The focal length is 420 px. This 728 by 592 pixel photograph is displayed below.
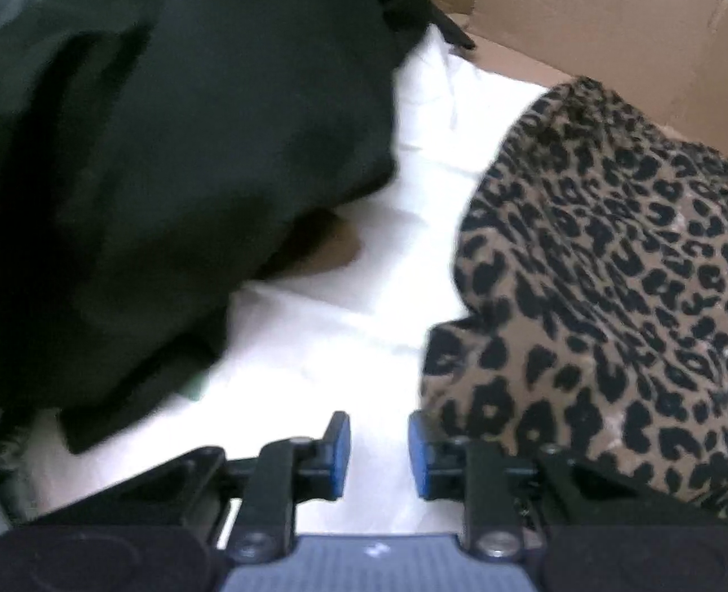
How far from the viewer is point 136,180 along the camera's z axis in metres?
0.13

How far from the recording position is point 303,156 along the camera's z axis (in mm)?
157

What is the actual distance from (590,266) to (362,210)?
135 millimetres

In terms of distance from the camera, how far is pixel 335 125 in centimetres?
16.7

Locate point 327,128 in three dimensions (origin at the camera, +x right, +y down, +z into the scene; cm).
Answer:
(-1.6, -6.9, 16.4)

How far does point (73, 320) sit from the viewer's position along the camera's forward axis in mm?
125

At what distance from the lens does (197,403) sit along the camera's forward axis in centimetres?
16.9

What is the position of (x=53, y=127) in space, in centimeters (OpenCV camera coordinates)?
(-11.8, -6.4, 11.5)

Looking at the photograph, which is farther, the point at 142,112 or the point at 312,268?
the point at 312,268

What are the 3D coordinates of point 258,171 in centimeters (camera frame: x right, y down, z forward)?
(-3.9, -4.6, 14.6)

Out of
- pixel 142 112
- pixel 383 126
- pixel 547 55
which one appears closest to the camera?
pixel 142 112

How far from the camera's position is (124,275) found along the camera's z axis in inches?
5.13

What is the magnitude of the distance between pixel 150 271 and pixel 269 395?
2.94 inches

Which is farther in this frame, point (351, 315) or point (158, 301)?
point (351, 315)

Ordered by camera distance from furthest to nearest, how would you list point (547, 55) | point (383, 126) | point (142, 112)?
point (547, 55) > point (383, 126) > point (142, 112)

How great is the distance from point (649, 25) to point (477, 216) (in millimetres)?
411

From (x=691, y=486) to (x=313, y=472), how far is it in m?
0.18

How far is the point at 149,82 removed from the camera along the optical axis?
0.13 m

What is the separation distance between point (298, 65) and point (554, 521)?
18.6 centimetres

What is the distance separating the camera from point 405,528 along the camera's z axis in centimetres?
14.8

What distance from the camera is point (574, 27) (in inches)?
15.03

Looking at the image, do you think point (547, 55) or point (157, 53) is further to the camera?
point (547, 55)

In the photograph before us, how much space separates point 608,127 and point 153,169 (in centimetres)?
32.9
